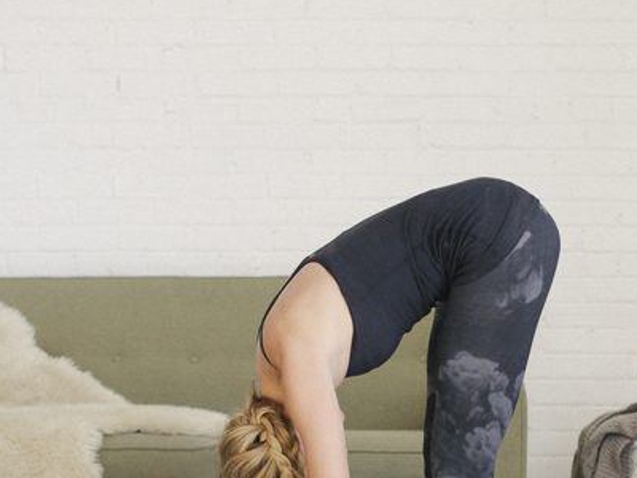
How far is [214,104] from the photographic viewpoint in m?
5.09

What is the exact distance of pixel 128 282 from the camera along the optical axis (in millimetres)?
4895

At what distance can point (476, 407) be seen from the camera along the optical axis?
305 cm

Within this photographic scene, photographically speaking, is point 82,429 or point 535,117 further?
point 535,117

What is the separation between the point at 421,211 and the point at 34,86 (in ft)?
7.58

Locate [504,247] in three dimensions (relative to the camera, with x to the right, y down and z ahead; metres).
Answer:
(0.36, 0.02, 3.07)

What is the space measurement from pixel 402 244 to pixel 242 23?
216 centimetres

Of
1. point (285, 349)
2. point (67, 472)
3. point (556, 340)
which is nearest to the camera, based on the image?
point (285, 349)

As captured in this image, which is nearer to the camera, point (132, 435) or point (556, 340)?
point (132, 435)

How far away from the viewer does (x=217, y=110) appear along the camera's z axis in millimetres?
5097

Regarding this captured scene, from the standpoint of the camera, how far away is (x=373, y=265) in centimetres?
308

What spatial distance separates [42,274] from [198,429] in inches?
46.4

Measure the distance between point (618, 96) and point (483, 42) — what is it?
471mm

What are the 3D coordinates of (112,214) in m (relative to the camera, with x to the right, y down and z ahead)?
(-0.66, -0.08, 5.09)

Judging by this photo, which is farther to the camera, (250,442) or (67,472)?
(67,472)

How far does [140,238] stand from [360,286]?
2.14 m

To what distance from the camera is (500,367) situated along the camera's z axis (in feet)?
10.1

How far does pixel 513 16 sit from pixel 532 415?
128 cm

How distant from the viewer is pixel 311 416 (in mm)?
2881

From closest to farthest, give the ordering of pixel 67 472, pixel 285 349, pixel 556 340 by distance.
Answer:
pixel 285 349 < pixel 67 472 < pixel 556 340

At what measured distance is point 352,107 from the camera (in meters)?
5.08

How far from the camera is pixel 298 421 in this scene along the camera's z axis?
2.88 metres

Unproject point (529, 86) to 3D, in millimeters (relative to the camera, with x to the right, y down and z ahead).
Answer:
(681, -490, 5091)
